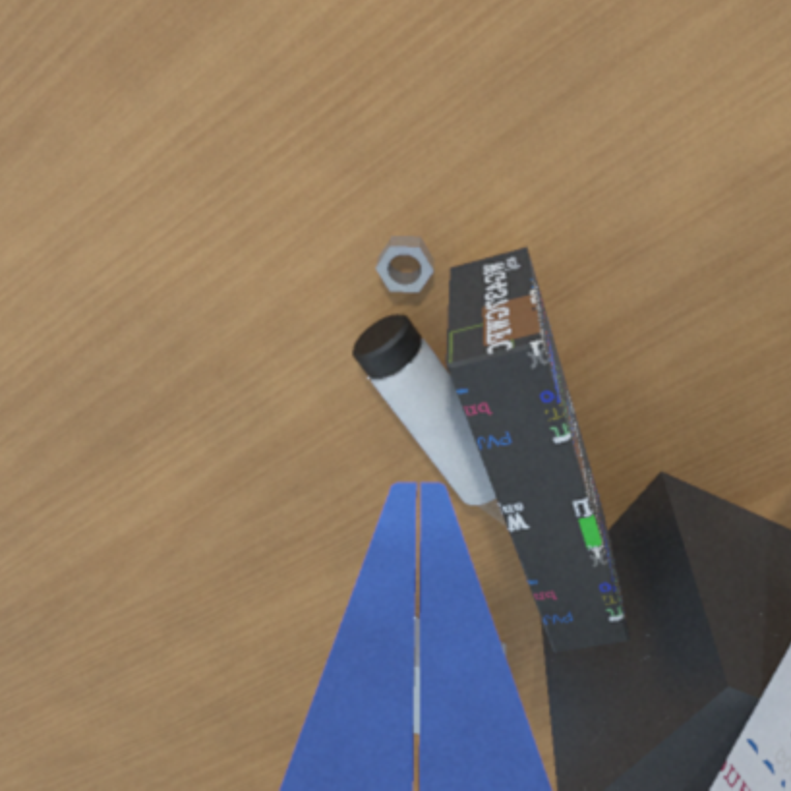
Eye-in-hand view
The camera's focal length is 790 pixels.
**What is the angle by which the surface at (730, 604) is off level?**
90 degrees

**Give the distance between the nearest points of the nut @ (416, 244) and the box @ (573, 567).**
0.5 centimetres

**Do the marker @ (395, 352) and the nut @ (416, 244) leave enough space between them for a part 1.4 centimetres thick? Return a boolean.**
false

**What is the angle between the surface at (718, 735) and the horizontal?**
0 degrees

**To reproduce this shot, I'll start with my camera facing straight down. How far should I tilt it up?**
37 degrees

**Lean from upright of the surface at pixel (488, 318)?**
0 degrees

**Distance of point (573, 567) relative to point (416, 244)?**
9.0 centimetres

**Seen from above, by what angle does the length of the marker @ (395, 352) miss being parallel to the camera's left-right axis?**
57 degrees

